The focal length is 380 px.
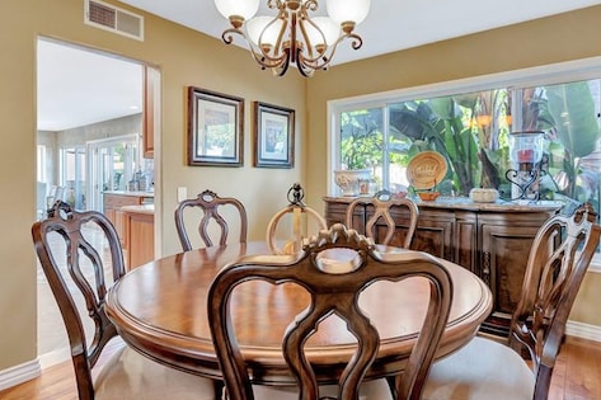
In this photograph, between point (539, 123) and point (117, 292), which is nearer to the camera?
point (117, 292)

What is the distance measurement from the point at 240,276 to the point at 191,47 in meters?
2.76

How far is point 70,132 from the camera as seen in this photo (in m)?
9.56

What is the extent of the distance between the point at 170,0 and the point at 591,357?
12.0 feet

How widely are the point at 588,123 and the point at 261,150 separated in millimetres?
2682

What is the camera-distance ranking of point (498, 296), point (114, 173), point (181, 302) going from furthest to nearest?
point (114, 173)
point (498, 296)
point (181, 302)

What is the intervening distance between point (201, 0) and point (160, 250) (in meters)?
1.84

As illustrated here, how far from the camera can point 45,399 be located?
2.11 m

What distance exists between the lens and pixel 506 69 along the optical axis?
2.84 meters

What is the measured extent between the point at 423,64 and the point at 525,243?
1.80 meters

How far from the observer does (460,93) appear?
10.3ft

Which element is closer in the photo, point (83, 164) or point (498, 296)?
point (498, 296)

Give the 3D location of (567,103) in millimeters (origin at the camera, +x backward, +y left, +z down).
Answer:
(-2698, -2008, -729)

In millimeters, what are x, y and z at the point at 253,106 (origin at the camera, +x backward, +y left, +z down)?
(-3549, 439, -902)

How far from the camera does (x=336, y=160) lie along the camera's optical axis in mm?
4019

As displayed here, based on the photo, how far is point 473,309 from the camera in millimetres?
1195

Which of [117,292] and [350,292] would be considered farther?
[117,292]

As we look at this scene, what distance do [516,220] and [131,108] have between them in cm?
633

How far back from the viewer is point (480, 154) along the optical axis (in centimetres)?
311

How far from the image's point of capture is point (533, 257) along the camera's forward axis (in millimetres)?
1589

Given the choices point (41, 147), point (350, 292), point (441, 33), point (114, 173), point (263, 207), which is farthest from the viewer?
point (41, 147)

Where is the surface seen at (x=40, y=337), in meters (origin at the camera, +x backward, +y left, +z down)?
(-2.81, 1.84, 0.96)

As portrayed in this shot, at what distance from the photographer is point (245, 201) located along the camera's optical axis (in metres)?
3.56
